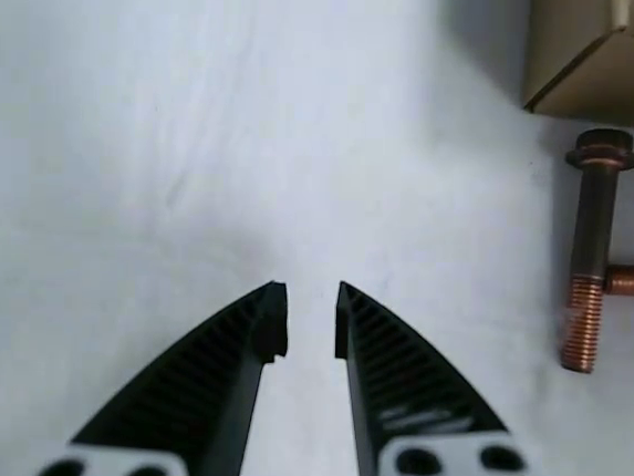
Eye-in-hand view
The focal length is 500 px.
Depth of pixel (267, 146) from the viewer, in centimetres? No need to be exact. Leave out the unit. 17
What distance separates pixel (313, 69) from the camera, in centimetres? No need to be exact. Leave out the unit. 17
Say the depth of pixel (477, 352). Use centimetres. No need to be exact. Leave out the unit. 16
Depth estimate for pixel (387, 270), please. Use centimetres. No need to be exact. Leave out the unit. 16
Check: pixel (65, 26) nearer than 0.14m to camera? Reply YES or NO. NO
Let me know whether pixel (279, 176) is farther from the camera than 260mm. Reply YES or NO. NO
